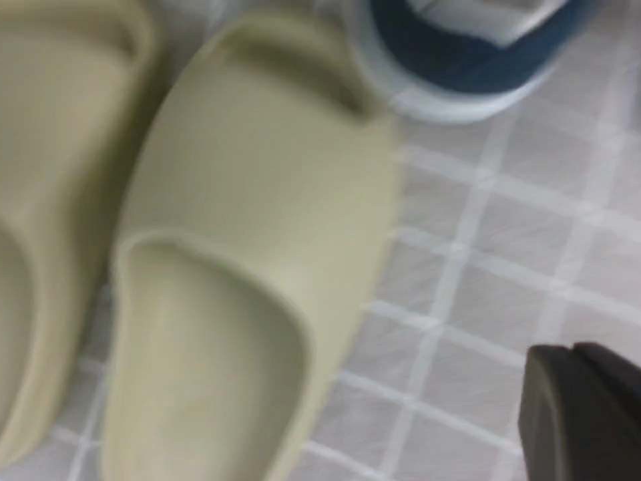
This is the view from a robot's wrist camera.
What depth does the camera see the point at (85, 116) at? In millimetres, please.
254
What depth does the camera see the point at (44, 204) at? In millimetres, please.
240
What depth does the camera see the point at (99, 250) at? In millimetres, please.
281
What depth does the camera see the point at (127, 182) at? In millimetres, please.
278
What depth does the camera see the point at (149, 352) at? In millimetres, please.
279
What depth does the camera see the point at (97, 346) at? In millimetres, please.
314
